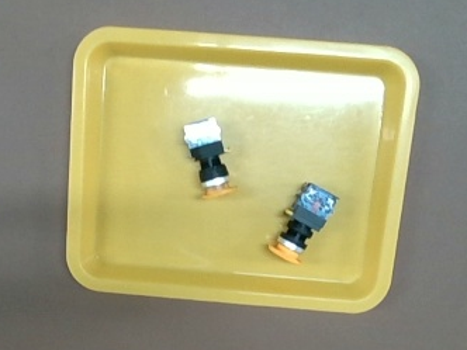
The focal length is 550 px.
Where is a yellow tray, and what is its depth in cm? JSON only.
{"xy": [314, 111], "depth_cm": 54.6}
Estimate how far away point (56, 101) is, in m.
0.56
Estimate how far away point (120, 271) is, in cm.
57.6
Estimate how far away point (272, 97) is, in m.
0.55
